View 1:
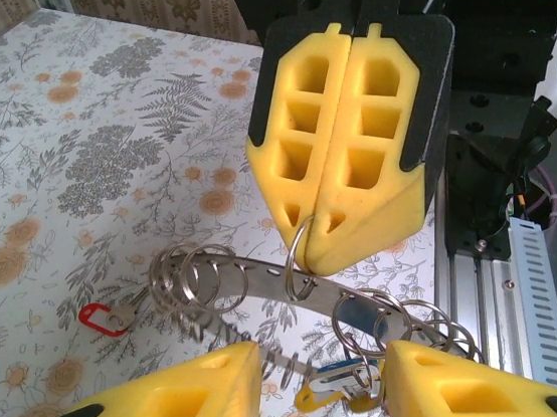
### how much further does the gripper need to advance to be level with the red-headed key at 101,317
About 213mm, forward only.

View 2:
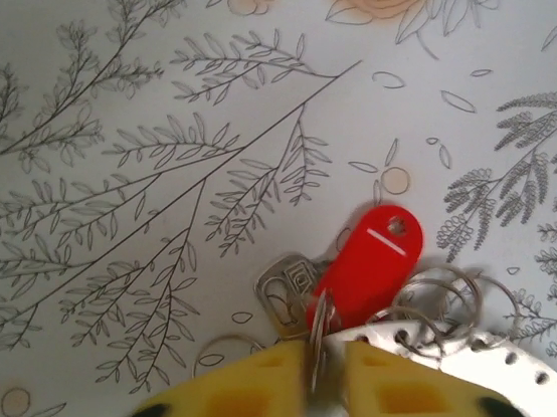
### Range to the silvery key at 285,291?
Roughly 122mm.

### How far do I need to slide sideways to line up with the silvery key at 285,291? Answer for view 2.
Around 12mm left.

